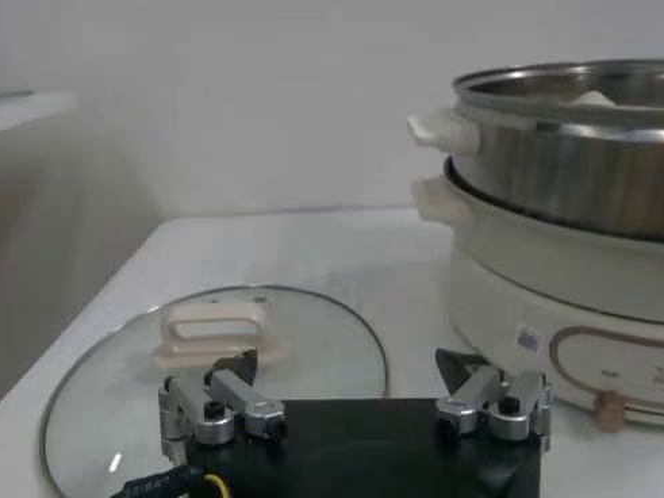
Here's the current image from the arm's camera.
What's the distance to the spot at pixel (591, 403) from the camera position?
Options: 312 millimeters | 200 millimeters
312 millimeters
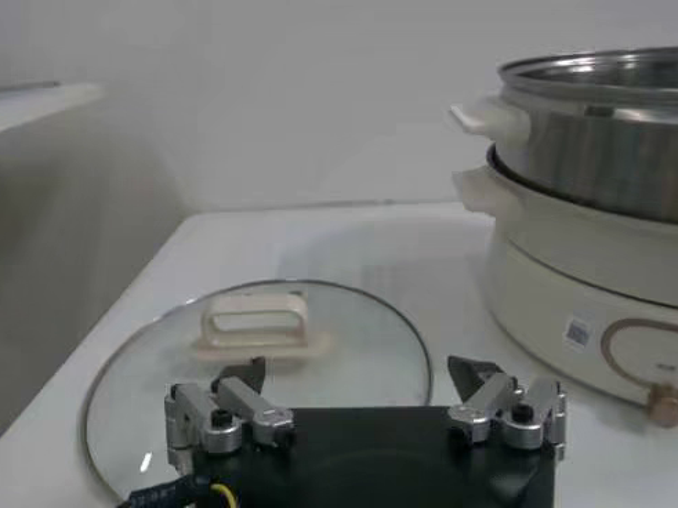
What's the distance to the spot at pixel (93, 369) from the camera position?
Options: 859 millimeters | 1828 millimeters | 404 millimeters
404 millimeters
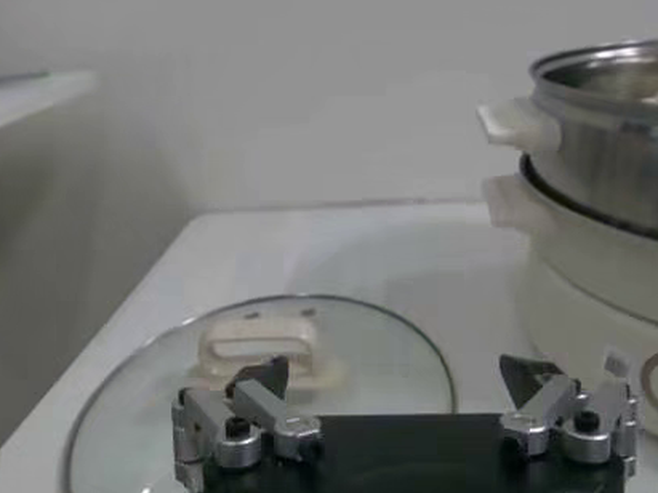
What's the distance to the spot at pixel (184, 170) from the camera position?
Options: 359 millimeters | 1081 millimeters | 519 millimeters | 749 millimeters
749 millimeters
